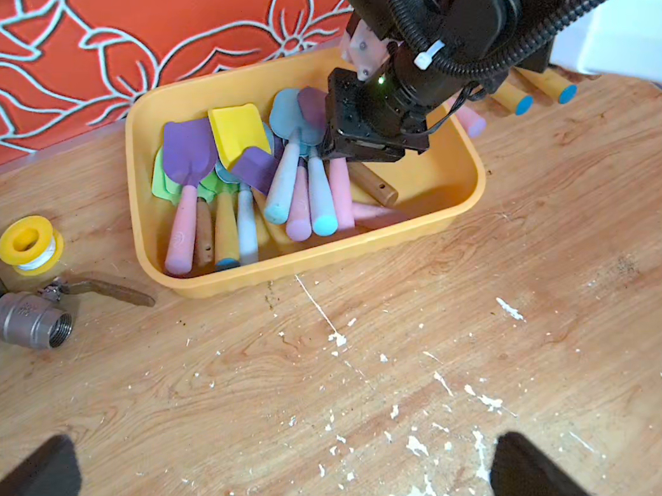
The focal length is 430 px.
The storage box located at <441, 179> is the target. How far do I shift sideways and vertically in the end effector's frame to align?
right: 0.186 m and down: 0.104 m
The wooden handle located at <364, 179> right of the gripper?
yes
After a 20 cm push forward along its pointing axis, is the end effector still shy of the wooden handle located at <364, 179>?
yes
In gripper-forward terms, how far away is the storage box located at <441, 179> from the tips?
0.396 m
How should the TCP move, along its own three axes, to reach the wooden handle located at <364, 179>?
right: 0.096 m, down: 0.100 m and forward: 0.388 m
